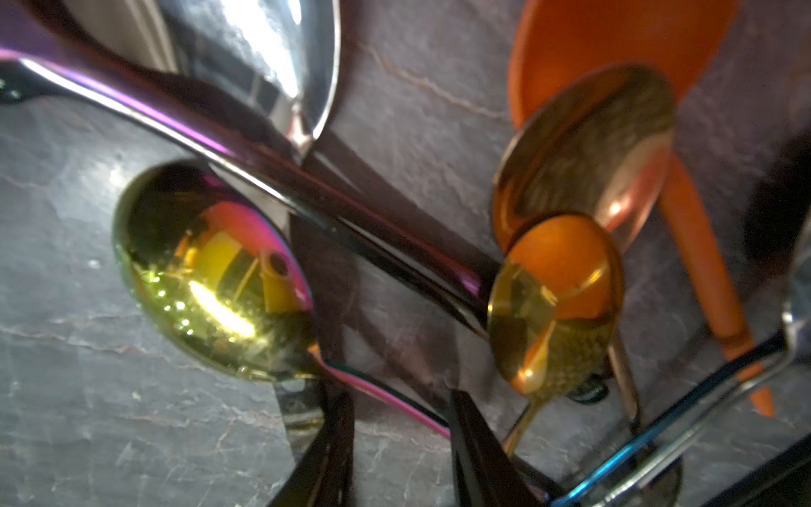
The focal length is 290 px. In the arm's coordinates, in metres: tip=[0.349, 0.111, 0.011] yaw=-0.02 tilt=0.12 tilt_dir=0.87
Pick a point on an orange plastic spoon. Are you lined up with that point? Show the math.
Orange plastic spoon: pixel (615, 43)
Where the gripper would land: (402, 411)
Error right in the picture ≈ 0.044 m
Error up in the picture ≈ 0.097 m
Picture right, in the arm's axes = (cos(yaw), sin(yaw)) = (cos(-0.02), sin(-0.02)) = (1.000, -0.020)
Picture up, in the arm's axes = (-sin(yaw), cos(yaw)) = (0.020, 1.000)
Move = error right × picture right + error up × picture up = 0.044 × (1.000, -0.020) + 0.097 × (0.020, 1.000) = (0.046, 0.096) m
Goal = tip + move = (0.349, 0.111) + (0.046, 0.096) = (0.395, 0.207) m
Distance to move = √(0.046² + 0.096²) = 0.106 m
Lined up (within 0.02 m)? 0.106 ≥ 0.02, so no
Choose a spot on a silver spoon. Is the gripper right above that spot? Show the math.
Silver spoon: pixel (262, 58)
Where the gripper would land: (402, 411)
Error right in the picture ≈ -0.029 m
Error up in the picture ≈ 0.094 m
Picture right, in the arm's axes = (cos(yaw), sin(yaw)) = (cos(-0.02), sin(-0.02)) = (1.000, -0.020)
Picture up, in the arm's axes = (-sin(yaw), cos(yaw)) = (0.020, 1.000)
Move = error right × picture right + error up × picture up = -0.029 × (1.000, -0.020) + 0.094 × (0.020, 1.000) = (-0.027, 0.095) m
Goal = tip + move = (0.349, 0.111) + (-0.027, 0.095) = (0.322, 0.206) m
Distance to move = √((-0.027)² + 0.095²) = 0.099 m
Lined up (within 0.02 m)? 0.099 ≥ 0.02, so no
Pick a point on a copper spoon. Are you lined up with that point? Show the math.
Copper spoon: pixel (592, 153)
Where the gripper would land: (402, 411)
Error right in the picture ≈ 0.040 m
Error up in the picture ≈ 0.077 m
Picture right, in the arm's axes = (cos(yaw), sin(yaw)) = (cos(-0.02), sin(-0.02)) = (1.000, -0.020)
Picture up, in the arm's axes = (-sin(yaw), cos(yaw)) = (0.020, 1.000)
Move = error right × picture right + error up × picture up = 0.040 × (1.000, -0.020) + 0.077 × (0.020, 1.000) = (0.042, 0.076) m
Goal = tip + move = (0.349, 0.111) + (0.042, 0.076) = (0.391, 0.187) m
Distance to move = √(0.042² + 0.076²) = 0.087 m
Lined up (within 0.02 m)? 0.087 ≥ 0.02, so no
